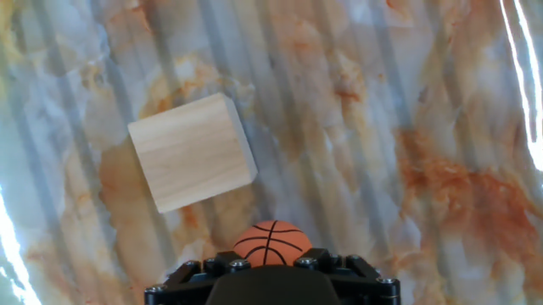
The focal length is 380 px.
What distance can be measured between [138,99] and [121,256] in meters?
0.124

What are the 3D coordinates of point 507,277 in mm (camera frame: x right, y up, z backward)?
(180, -92, -296)

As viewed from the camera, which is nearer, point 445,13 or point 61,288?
point 445,13

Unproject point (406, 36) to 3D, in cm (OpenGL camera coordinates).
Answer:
(9.8, 9.1, -28.7)

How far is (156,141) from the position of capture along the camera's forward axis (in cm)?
23.5

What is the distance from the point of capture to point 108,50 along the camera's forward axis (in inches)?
11.53

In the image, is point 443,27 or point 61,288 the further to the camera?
point 61,288

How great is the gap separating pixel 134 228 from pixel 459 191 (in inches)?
9.94

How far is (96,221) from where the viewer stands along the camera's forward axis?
30.2 cm

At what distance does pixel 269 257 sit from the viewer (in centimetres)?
20.7

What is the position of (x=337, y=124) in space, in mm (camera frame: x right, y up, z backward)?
(48, 25, -292)

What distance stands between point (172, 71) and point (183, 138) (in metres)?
0.083

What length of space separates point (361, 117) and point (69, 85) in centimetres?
22.5

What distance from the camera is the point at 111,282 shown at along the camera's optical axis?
304 mm

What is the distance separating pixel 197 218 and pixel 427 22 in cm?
22.8

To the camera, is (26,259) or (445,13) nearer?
(445,13)

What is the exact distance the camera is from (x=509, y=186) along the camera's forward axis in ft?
0.957

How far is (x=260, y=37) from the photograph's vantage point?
11.39 inches

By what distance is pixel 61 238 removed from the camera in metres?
0.303

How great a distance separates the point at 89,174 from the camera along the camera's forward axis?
30.0 centimetres

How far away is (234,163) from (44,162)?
6.64 inches
